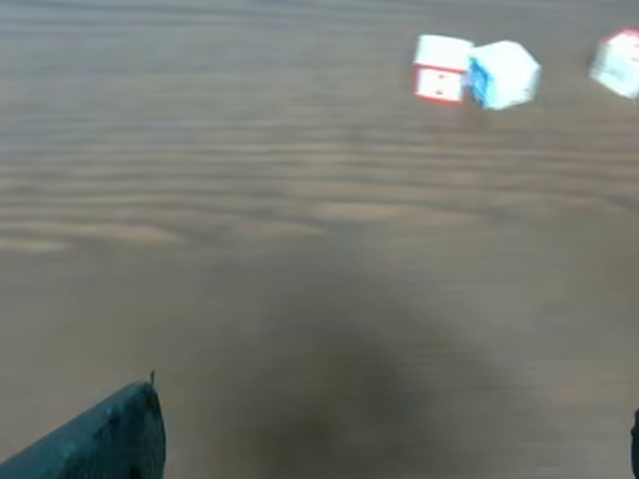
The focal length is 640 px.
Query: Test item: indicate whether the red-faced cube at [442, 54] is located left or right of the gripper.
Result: From what I can see, right.
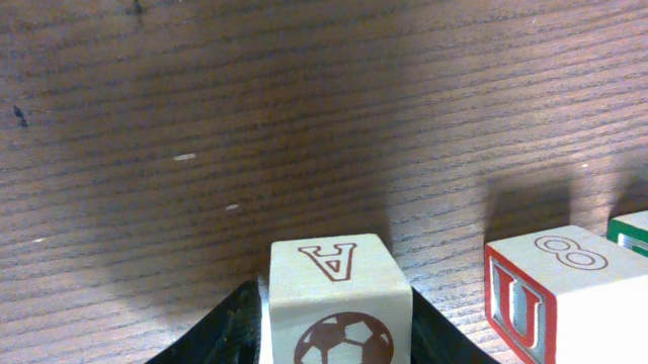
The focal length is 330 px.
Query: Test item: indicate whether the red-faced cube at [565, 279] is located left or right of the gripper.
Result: From what I can see, right.
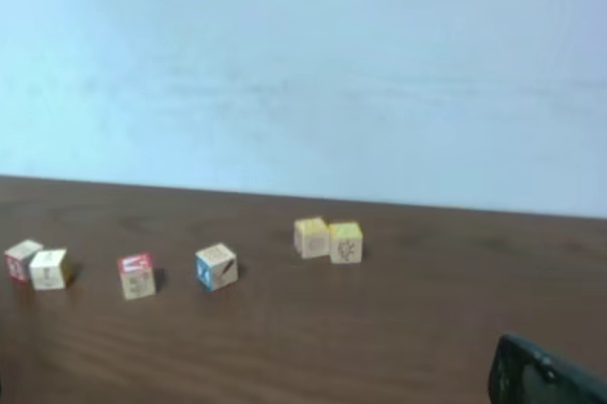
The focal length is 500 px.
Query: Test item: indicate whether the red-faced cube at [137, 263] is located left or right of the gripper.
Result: From what I can see, left.
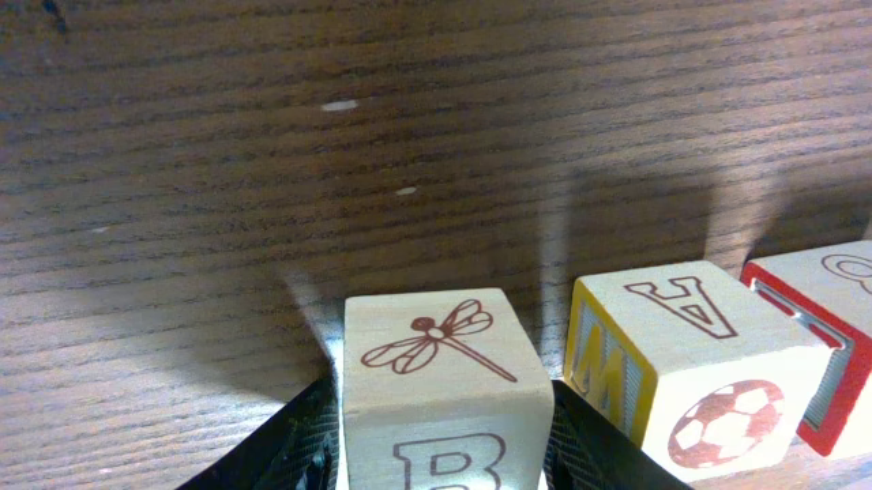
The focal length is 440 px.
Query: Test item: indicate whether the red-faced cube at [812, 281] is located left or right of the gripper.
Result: From what I can see, right.
